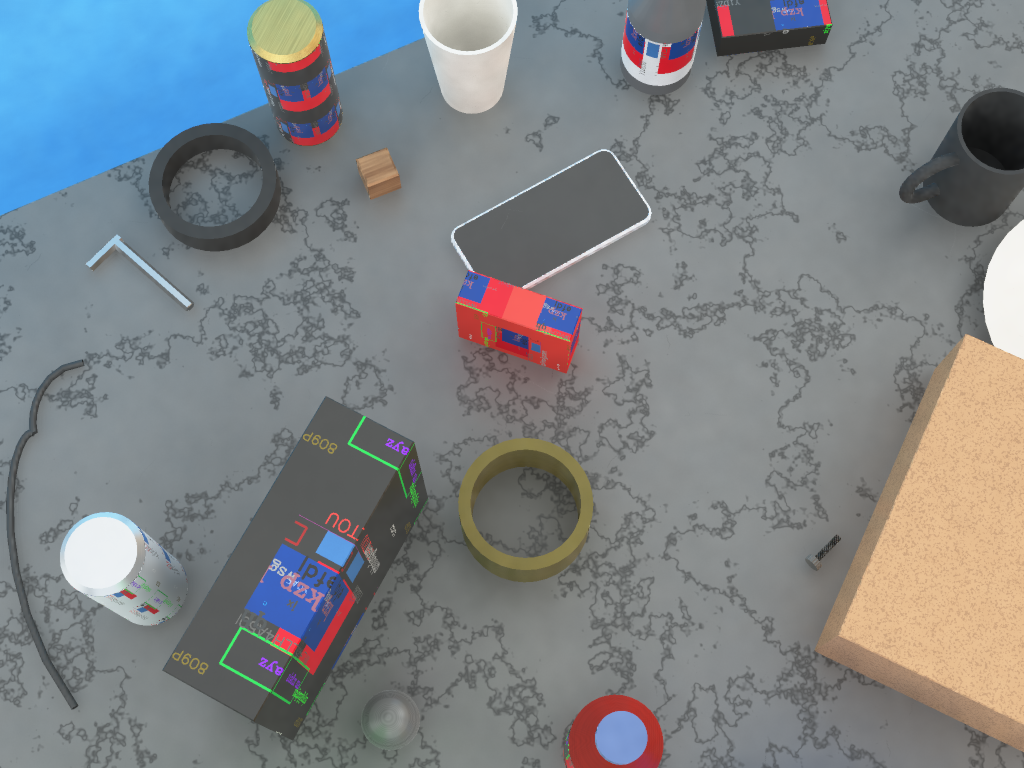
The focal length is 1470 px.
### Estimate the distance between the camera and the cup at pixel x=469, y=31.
1127 mm

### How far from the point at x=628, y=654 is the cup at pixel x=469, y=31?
485 mm

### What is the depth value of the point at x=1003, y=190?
1058 mm

